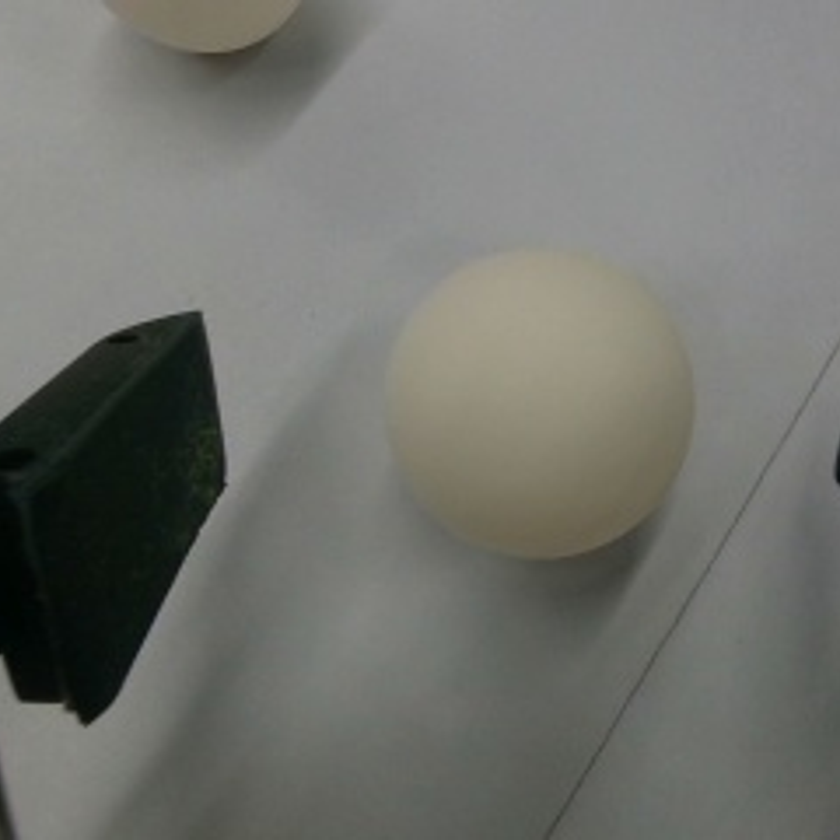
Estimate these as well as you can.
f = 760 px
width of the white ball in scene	3.7cm
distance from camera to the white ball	8.4cm
